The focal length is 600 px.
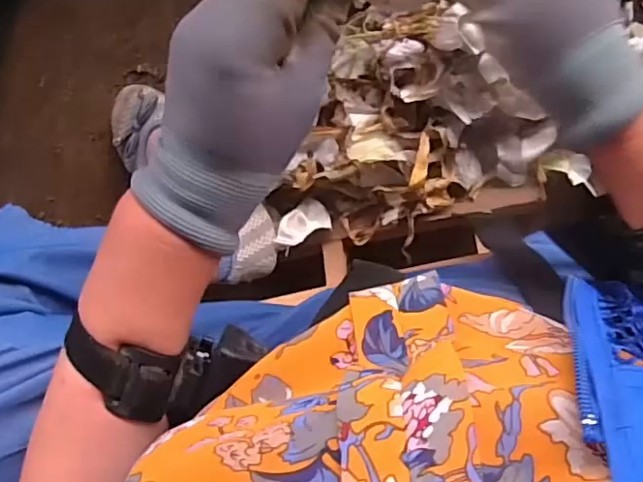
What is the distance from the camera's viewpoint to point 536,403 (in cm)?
15.8

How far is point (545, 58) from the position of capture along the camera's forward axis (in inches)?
8.85

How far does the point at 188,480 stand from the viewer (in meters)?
0.163

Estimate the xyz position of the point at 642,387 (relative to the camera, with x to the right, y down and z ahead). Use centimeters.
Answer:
(9.2, 4.2, 15.0)

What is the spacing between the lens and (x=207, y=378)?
0.300 meters

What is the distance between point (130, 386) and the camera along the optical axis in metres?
0.270

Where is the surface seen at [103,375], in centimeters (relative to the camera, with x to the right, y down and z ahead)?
(-10.9, 5.9, 27.0)

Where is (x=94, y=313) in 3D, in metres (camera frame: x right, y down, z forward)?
(-0.113, 0.031, 0.274)

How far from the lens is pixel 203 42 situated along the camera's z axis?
232 millimetres

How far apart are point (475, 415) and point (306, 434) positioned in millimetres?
50

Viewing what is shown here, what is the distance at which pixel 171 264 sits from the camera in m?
0.268

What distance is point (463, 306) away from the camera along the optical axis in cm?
24.6

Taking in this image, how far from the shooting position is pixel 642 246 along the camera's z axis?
24.4 centimetres

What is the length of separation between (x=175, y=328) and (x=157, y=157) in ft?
0.260
